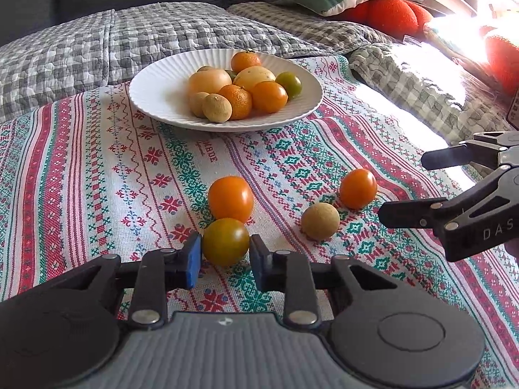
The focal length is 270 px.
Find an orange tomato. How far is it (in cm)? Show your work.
Pixel: (231, 198)
Endpoints: (208, 195), (253, 201)
Span in pixels = sqrt((253 - 208)^2 + (201 - 195)^2) = 45 px
Actual span ≈ 3.2 cm
Distance = focal length * actual span / span in pixels = 270 * 3.2 / 45 = 19.2 cm
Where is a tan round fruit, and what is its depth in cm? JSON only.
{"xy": [321, 221], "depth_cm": 16.8}
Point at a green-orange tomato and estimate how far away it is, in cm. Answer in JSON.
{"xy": [226, 241], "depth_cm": 14.3}
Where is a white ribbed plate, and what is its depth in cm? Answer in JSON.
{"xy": [161, 94], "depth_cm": 28.1}
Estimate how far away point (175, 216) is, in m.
0.19
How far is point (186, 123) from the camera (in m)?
0.21
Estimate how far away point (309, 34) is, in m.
0.47
